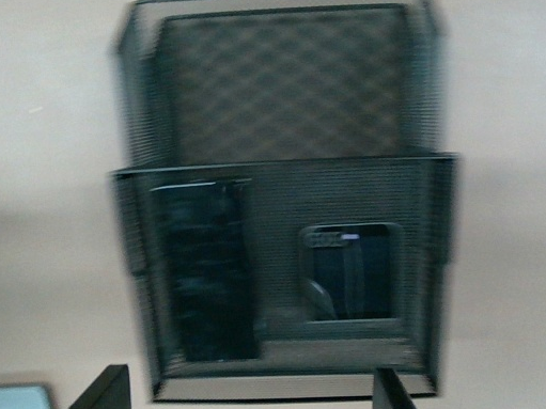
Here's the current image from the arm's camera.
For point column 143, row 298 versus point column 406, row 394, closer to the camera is point column 406, row 394.
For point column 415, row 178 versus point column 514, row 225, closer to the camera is point column 415, row 178.
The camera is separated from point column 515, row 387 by 49cm.
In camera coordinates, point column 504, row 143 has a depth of 43cm.
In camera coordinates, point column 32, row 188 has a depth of 47cm.
